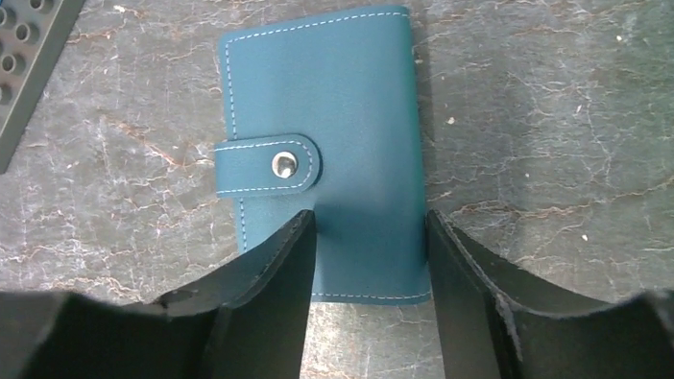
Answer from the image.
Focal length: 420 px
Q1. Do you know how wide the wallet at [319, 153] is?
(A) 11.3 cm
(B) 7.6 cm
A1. B

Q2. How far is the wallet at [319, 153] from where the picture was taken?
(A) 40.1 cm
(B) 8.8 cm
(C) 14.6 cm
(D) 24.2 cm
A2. C

